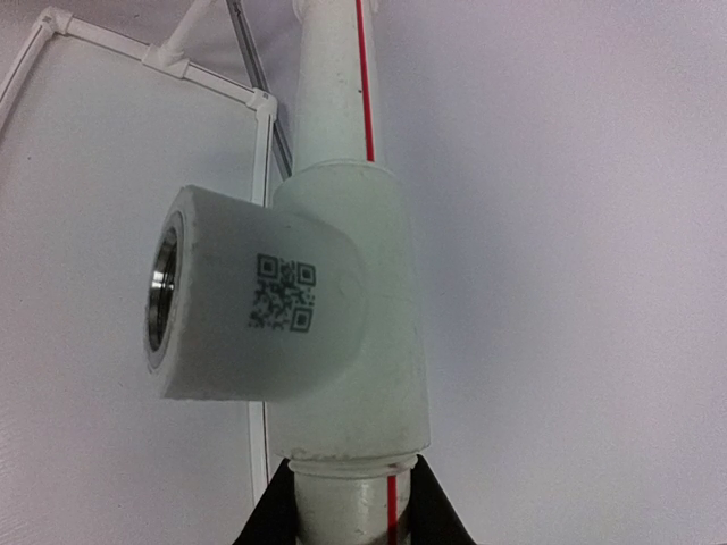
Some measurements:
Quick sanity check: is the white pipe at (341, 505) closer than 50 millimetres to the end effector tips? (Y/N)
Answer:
Y
